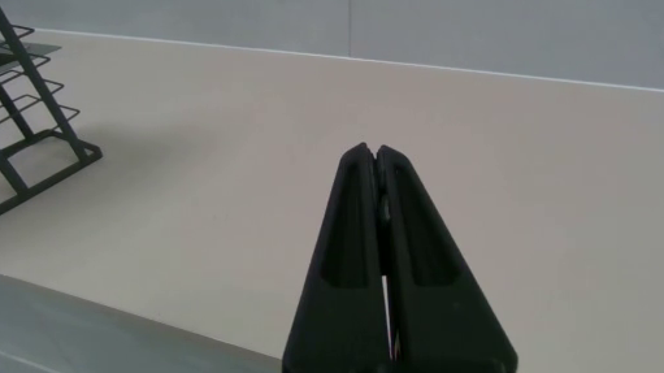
The rack at 9,131 appears at a camera distance of 23.0 inches.
The z-distance from the camera to the spot at 649,143 is 18.3 inches.
In the real scene, the rack at 9,131 and the spot at 244,64 are separated by 13.3 inches, point to point.
Seen from the camera, the spot at 221,50 lies at a depth of 28.9 inches.
Weighing the spot at 152,174 against the spot at 24,0 for camera distance, the nearer is the spot at 152,174.
From the camera's viewpoint, the farther of the spot at 146,205 and the spot at 244,64 is the spot at 244,64.
Measured from the camera, the spot at 304,224 is 16.2 inches away.
